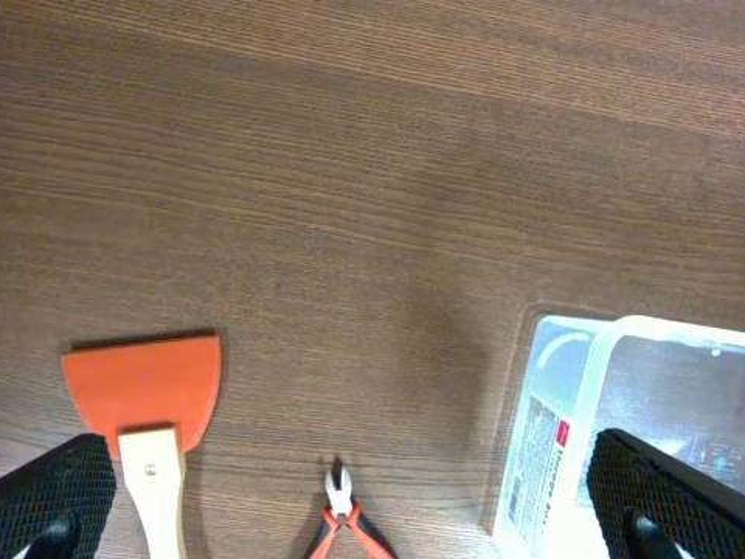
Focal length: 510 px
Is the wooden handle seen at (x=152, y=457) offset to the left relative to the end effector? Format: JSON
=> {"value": true}
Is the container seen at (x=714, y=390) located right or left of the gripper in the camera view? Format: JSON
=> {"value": "right"}
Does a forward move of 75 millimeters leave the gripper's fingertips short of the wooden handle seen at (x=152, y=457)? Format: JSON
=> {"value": true}
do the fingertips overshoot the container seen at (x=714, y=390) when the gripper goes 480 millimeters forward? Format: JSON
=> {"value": true}
